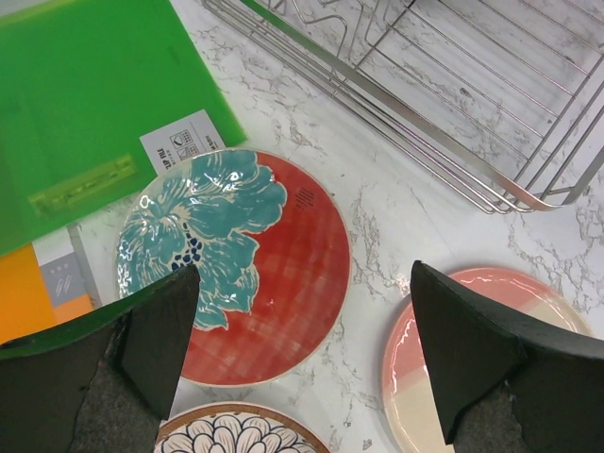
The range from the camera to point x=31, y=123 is 37 cm.
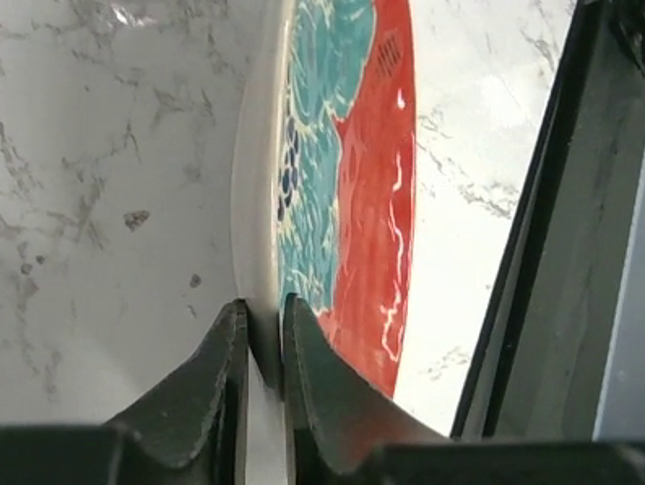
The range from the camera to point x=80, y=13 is 22 cm.
